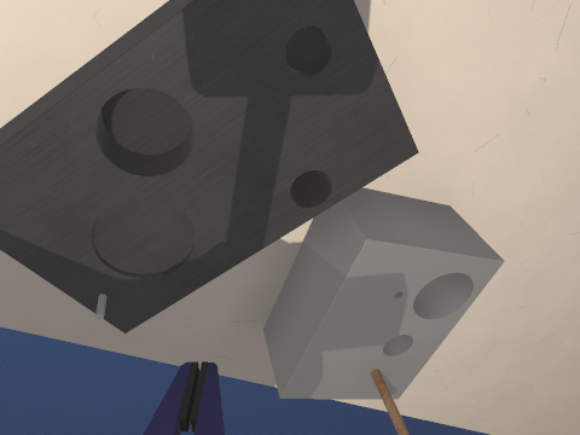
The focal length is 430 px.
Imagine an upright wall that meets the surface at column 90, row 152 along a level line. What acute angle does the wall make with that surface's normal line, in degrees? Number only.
0
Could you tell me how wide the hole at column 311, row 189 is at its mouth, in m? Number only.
0.02
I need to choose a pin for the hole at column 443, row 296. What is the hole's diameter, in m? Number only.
0.04
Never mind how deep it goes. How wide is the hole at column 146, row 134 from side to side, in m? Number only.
0.04
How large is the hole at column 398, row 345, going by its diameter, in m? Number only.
0.02
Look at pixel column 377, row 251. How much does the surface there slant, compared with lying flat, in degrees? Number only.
0
